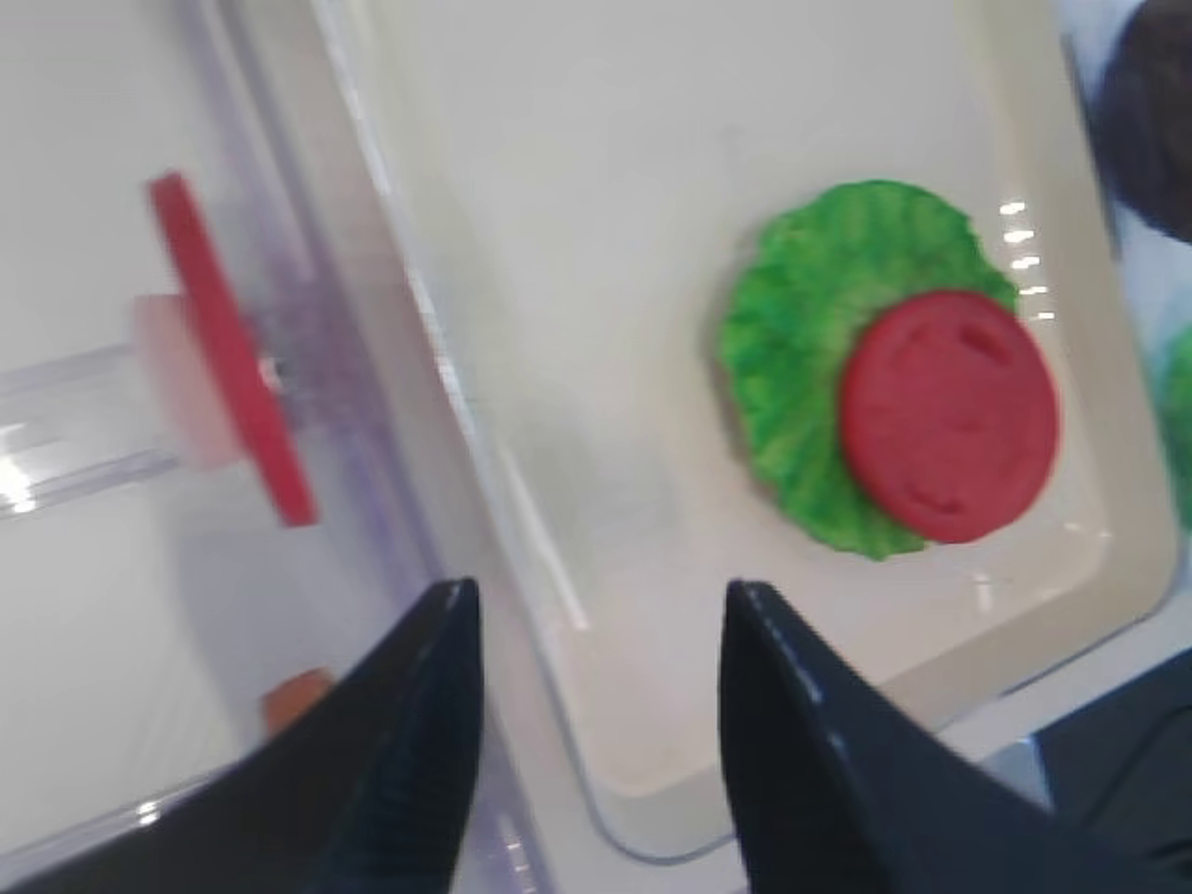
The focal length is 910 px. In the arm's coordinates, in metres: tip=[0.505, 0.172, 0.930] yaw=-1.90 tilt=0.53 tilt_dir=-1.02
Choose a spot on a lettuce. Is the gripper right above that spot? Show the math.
Lettuce: at (876, 243)
Going straight down, the gripper lands at: (410, 516)
Gap right in the picture ~ 0.146 m
Gap up in the picture ~ 0.085 m
Picture right, in the arm's axes = (cos(yaw), sin(yaw)) = (cos(-1.90), sin(-1.90)) = (-0.323, -0.946)
Picture up, in the arm's axes = (-sin(yaw), cos(yaw)) = (0.946, -0.323)
Move = gap right * picture right + gap up * picture up = 0.146 * (-0.323, -0.946) + 0.085 * (0.946, -0.323) = (0.033, -0.166) m
Goal = tip + move = (0.505, 0.172) + (0.033, -0.166) = (0.538, 0.006) m
Length of the move = sqrt(0.033**2 + (-0.166)**2) = 0.169 m
Lined up (within 0.02 m)? 0.169 >= 0.02, so no
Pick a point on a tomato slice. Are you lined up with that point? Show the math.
Tomato slice: at (950, 410)
Going straight down, the gripper lands at: (410, 516)
Gap right in the picture ~ 0.166 m
Gap up in the picture ~ 0.030 m
Picture right, in the arm's axes = (cos(yaw), sin(yaw)) = (cos(-1.90), sin(-1.90)) = (-0.323, -0.946)
Picture up, in the arm's axes = (-sin(yaw), cos(yaw)) = (0.946, -0.323)
Move = gap right * picture right + gap up * picture up = 0.166 * (-0.323, -0.946) + 0.030 * (0.946, -0.323) = (-0.025, -0.167) m
Goal = tip + move = (0.505, 0.172) + (-0.025, -0.167) = (0.480, 0.005) m
Length of the move = sqrt((-0.025)**2 + (-0.167)**2) = 0.169 m
Lined up (within 0.02 m)? 0.169 >= 0.02, so no
